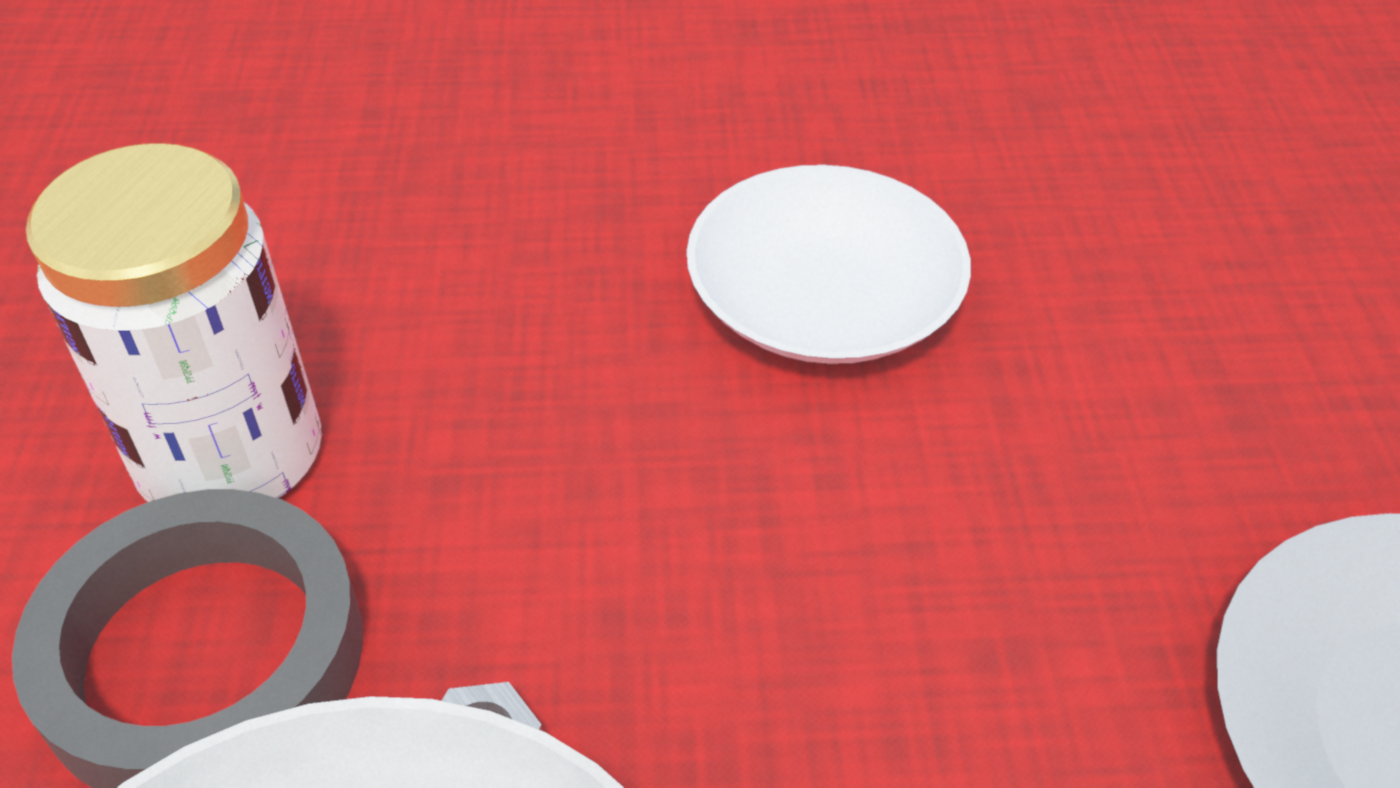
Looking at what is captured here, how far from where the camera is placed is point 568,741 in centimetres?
43.4

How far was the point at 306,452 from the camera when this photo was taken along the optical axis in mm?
494

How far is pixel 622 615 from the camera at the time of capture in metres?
0.47

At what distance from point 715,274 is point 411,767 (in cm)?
25.3

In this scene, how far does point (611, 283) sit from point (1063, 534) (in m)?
0.21

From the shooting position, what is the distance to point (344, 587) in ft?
1.46

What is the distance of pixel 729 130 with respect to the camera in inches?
25.36

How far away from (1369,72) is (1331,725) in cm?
38.4

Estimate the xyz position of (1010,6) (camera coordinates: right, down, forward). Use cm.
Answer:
(16.2, -20.3, 71.6)

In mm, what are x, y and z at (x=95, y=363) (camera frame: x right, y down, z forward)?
(-189, -10, 428)

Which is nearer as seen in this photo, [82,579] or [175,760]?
[175,760]

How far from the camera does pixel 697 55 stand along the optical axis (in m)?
0.68

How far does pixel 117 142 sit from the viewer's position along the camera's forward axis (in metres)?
0.63

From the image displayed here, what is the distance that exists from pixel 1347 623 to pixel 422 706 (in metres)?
0.31

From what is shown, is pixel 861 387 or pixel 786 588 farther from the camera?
pixel 861 387

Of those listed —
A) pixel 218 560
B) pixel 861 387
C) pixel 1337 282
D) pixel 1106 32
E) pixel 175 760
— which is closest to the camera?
pixel 175 760

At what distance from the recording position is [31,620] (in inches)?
17.09

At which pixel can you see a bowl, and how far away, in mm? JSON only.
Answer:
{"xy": [828, 263], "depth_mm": 578}
